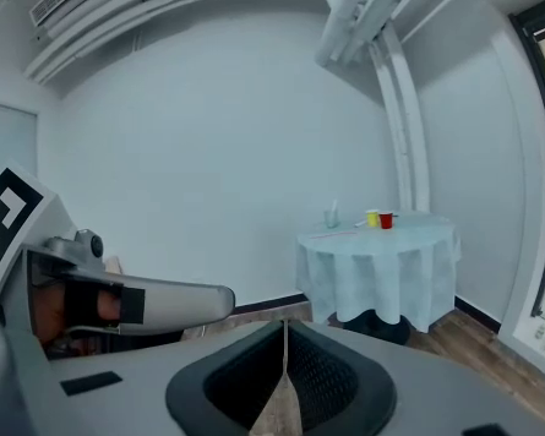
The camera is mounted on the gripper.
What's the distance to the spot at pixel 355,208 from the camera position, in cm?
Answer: 143.0
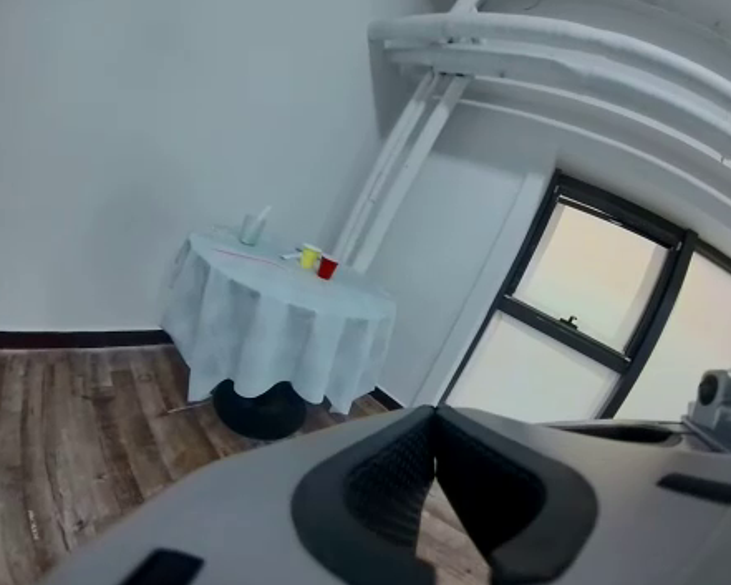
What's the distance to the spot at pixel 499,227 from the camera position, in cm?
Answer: 112.1
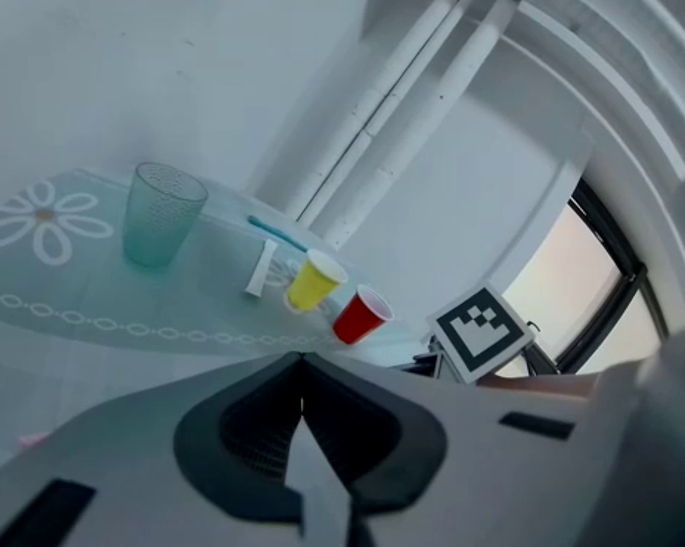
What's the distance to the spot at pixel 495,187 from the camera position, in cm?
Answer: 78.6
